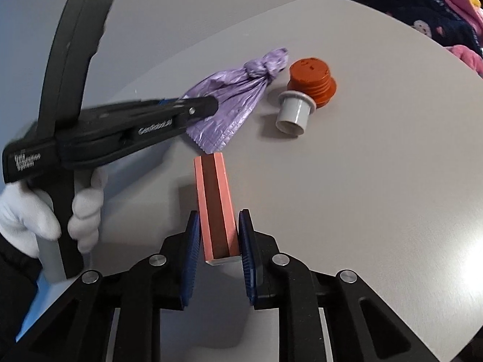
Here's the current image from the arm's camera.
Q1. gripper aperture needed for the salmon block at pixel (215, 209)? Report lengths in mm. Leave out the unit.
A1. 18

Q2. Find the distance between the salmon block at pixel (215, 209) and the camera. Report lengths in mm. Leave out the unit.
A2. 119

